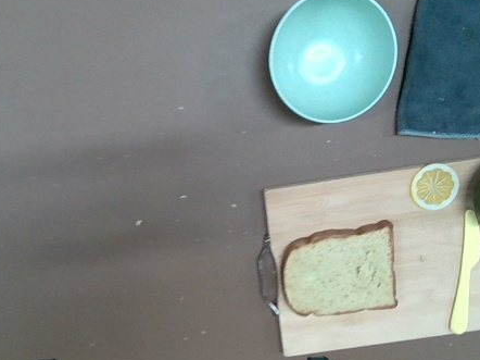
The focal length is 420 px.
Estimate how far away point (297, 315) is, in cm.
56.7
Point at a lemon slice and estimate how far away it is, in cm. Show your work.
Pixel: (434, 185)
Opposite edges: (411, 186), (458, 186)
Span in the image = 458 − 411 = 47 px
Actual span ≈ 5.9 cm
Distance from the camera = focal length × actual span / span in the image = 420 × 5.9 / 47 = 52.7 cm
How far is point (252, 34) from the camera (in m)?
0.481
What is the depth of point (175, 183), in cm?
52.6
